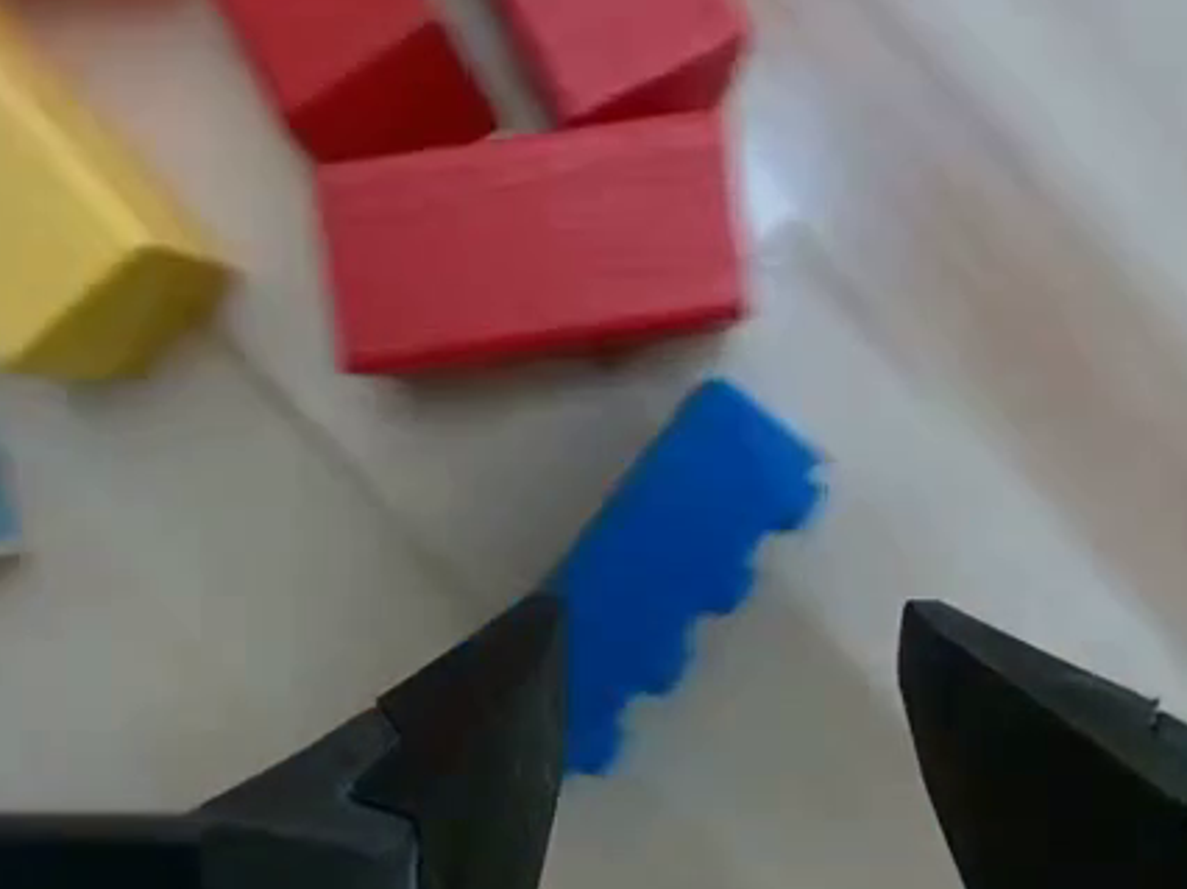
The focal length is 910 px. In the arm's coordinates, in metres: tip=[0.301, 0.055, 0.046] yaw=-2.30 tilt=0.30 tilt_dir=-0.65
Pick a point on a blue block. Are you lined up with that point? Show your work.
Blue block: pixel (689, 600)
Spot straight below the gripper: (737, 601)
Gap right in the image ≈ -0.007 m
Gap up in the image ≈ 0.000 m
Image right, in the arm's axes = (cos(yaw), sin(yaw)) = (cos(-2.30), sin(-2.30)) = (-0.666, -0.746)
Image up, in the arm's axes = (-sin(yaw), cos(yaw)) = (0.746, -0.666)
Move = gap right · image right + gap up · image up = -0.007 · (-0.666, -0.746) + 0.000 · (0.746, -0.666) = (0.005, 0.005) m
New position = tip + move = (0.301, 0.055) + (0.005, 0.005) = (0.306, 0.060) m
Length of the move = √(0.005² + 0.005²) = 0.007 m
Lined up (within 0.02 m)? 0.007 < 0.02, so yes
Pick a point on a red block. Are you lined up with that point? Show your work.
Red block: pixel (530, 243)
Spot straight below the gripper: (737, 601)
Gap right in the image ≈ -0.030 m
Gap up in the image ≈ 0.051 m
Image right, in the arm's axes = (cos(yaw), sin(yaw)) = (cos(-2.30), sin(-2.30)) = (-0.666, -0.746)
Image up, in the arm's axes = (-sin(yaw), cos(yaw)) = (0.746, -0.666)
Move = gap right · image right + gap up · image up = -0.030 · (-0.666, -0.746) + 0.051 · (0.746, -0.666) = (0.058, -0.012) m
New position = tip + move = (0.301, 0.055) + (0.058, -0.012) = (0.359, 0.043) m
Length of the move = √(0.058² + (-0.012)²) = 0.059 m
Lined up (within 0.02 m)? 0.059 ≥ 0.02, so no
